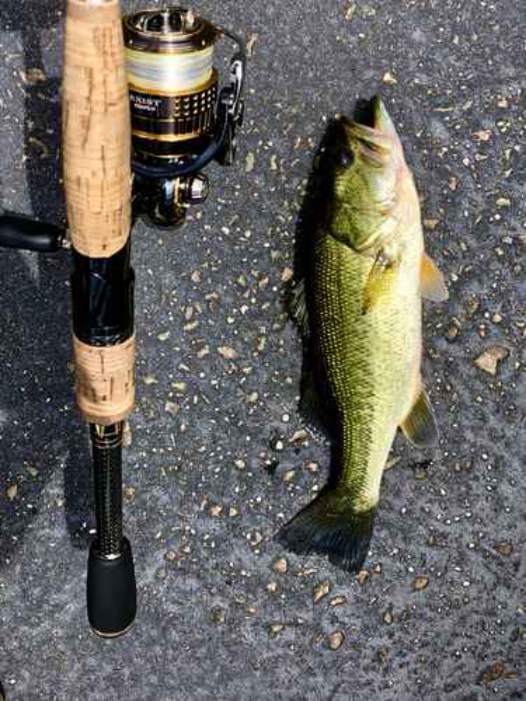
The image puts the spinning reel at a depth of 47.3 cm.
The estimated distance from the largemouth bass at pixel column 361, row 332 to the spinning reel at pixel column 178, row 111 is 15.9 cm.
The width across the black rubber end cap works out to 2.7 cm.
A gripper closing on the largemouth bass needs an opening of about 6.6 cm.
Out of the largemouth bass and the black rubber end cap, the one that is bigger in person is the largemouth bass.
